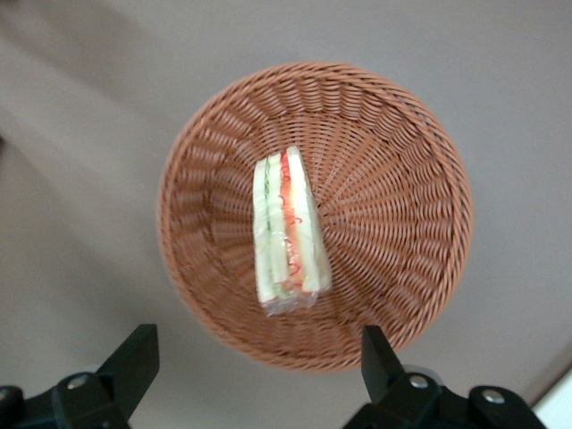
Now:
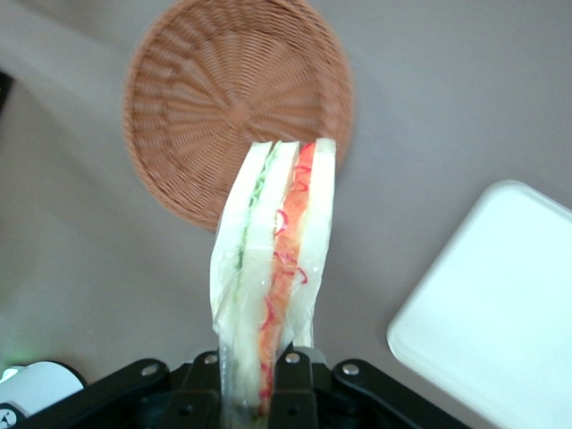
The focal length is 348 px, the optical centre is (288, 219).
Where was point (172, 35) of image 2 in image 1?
[229, 116]
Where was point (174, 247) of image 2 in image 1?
[211, 359]
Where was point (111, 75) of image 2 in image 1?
[136, 147]
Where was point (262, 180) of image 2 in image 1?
moved
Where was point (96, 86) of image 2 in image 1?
[115, 158]
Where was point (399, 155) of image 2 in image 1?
[501, 277]
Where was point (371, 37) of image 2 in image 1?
[480, 136]
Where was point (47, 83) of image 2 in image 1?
[51, 149]
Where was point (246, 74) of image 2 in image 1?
[319, 168]
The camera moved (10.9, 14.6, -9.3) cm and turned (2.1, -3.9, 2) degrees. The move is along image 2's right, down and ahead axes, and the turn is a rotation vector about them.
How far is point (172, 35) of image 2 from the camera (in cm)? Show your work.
Match in image 1: (229, 116)
Lens distortion: small
With the camera's turn undone = (229, 116) rotated by (-2.1, 3.9, -2) degrees = (250, 132)
Disparity in y = 132 - 35 = 97 px
Pixels from centre = 132 - 219 = -87 px
Depth = (focal length * move down - pixels from centre * move ahead) / disparity = (348 * 14.6 - (-87) * (-9.3)) / 97 = (5080.8 - 809.1) / 97 = 4271.7 / 97 = 44.0 cm
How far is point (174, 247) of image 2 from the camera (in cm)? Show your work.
Match in image 1: (211, 359)
Lens distortion: small
With the camera's turn undone = (211, 359) rotated by (-2.1, 3.9, -2) degrees = (240, 374)
Disparity in y = 374 - 247 = 127 px
Pixels from centre = 374 - 219 = 155 px
Depth = (focal length * move down - pixels from centre * move ahead) / disparity = (348 * 14.6 - 155 * (-9.3)) / 127 = (5080.8 - (-1441.5)) / 127 = 6522.3 / 127 = 51.4 cm
